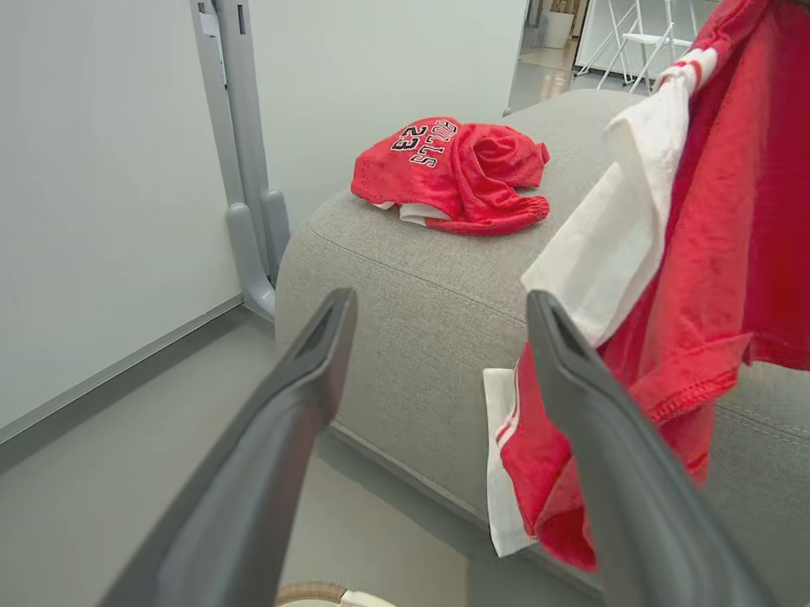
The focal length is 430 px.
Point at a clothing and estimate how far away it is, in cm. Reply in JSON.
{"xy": [446, 170], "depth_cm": 39.9}
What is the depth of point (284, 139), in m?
0.704
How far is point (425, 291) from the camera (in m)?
0.383
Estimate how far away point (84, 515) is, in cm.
50.9
